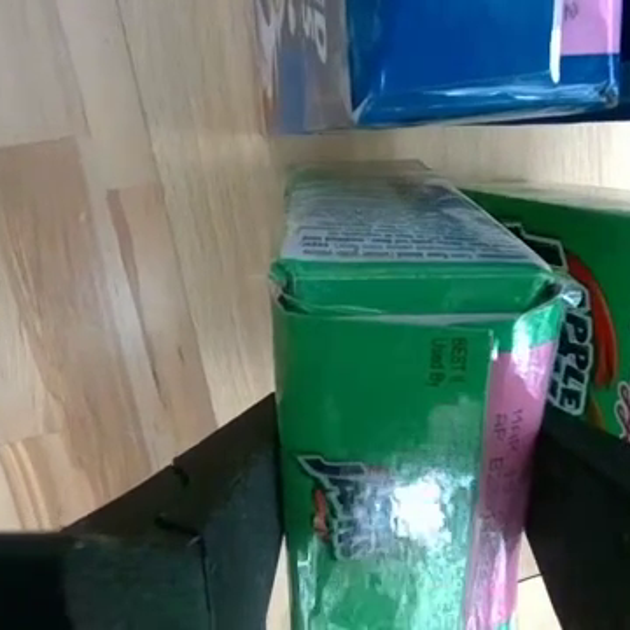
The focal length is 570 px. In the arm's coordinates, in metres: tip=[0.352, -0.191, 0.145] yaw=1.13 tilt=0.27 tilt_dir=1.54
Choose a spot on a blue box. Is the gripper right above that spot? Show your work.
Blue box: pixel (371, 62)
Going straight down, the gripper lands at: (404, 414)
Gap right in the picture: about -0.012 m
Gap up in the picture: about 0.060 m
Picture right, in the arm's axes = (cos(yaw), sin(yaw)) = (cos(1.13), sin(1.13)) = (0.427, 0.904)
Picture up, in the arm's axes = (-sin(yaw), cos(yaw)) = (-0.904, 0.427)
Move = gap right * picture right + gap up * picture up = -0.012 * (0.427, 0.904) + 0.060 * (-0.904, 0.427) = (-0.059, 0.015) m
Goal = tip + move = (0.352, -0.191) + (-0.059, 0.015) = (0.293, -0.176) m
Distance to move = sqrt((-0.059)^2 + 0.015^2) = 0.061 m
Lined up (within 0.02 m)? 0.061 >= 0.02, so no
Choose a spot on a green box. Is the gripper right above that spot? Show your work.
Green box: pixel (419, 307)
Going straight down, the gripper lands at: (404, 414)
Gap right in the picture: about -0.008 m, ignoring height (the point only appears right of the landing spot because of the viewpoint)
Gap up in the picture: about 0.028 m
Picture right, in the arm's axes = (cos(yaw), sin(yaw)) = (cos(1.13), sin(1.13)) = (0.427, 0.904)
Picture up, in the arm's axes = (-sin(yaw), cos(yaw)) = (-0.904, 0.427)
Move = gap right * picture right + gap up * picture up = -0.008 * (0.427, 0.904) + 0.028 * (-0.904, 0.427) = (-0.029, 0.005) m
Goal = tip + move = (0.352, -0.191) + (-0.029, 0.005) = (0.323, -0.186) m
Distance to move = sqrt((-0.029)^2 + 0.005^2) = 0.029 m
Lined up (within 0.02 m)? 0.029 >= 0.02, so no
